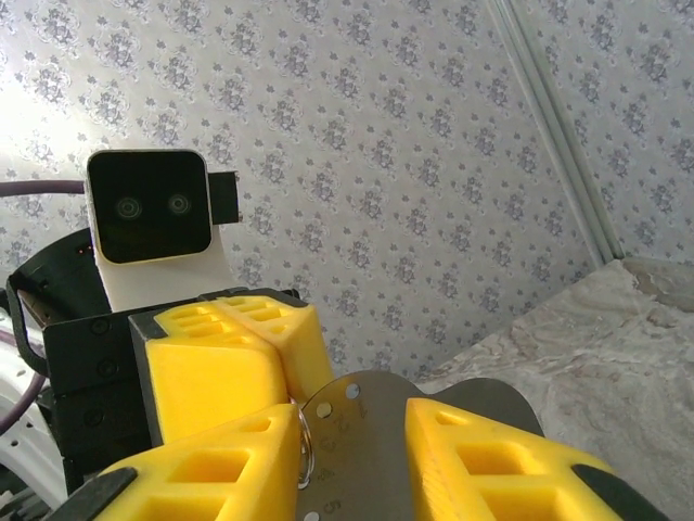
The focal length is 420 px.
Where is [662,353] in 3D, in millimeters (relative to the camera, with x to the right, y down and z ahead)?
(371, 109, 496)

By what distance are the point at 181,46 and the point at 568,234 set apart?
0.74 meters

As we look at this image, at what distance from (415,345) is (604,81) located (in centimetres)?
51.6

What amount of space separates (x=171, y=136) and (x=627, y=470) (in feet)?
2.35

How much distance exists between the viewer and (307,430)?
10.2 cm

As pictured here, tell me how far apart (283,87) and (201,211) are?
1.873ft

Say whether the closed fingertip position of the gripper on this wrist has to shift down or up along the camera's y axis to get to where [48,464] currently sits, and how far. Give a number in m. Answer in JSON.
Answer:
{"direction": "down", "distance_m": 0.150}

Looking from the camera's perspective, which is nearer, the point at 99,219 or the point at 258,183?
the point at 99,219

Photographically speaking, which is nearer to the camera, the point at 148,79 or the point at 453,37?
the point at 148,79

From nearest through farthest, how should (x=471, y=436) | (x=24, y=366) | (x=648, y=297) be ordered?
(x=471, y=436) → (x=24, y=366) → (x=648, y=297)

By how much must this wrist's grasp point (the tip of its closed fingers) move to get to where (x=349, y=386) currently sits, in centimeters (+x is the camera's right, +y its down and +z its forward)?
(-0.1, -0.3, 1.5)

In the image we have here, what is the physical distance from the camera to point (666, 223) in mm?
655

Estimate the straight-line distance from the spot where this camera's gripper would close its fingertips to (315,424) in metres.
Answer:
0.01

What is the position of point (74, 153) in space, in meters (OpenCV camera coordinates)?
(-0.419, -0.164, 0.640)

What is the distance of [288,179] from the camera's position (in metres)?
0.70

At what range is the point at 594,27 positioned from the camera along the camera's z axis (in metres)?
0.60

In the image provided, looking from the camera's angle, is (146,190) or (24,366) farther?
(24,366)

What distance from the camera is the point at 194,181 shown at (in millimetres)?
169

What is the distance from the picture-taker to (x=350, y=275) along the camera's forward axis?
2.408 ft

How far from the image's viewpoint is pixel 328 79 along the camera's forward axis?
2.260 feet

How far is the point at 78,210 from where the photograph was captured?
651 mm

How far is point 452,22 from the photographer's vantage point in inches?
27.93

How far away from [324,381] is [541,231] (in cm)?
76.4

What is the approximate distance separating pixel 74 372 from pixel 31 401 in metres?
0.20

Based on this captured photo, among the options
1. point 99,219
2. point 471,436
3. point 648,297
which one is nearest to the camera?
point 471,436

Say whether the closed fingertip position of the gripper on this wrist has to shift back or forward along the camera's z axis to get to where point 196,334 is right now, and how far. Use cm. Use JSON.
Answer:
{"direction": "forward", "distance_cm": 2.5}

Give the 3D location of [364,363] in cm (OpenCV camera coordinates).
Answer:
(2.9, 18.2, 75.7)
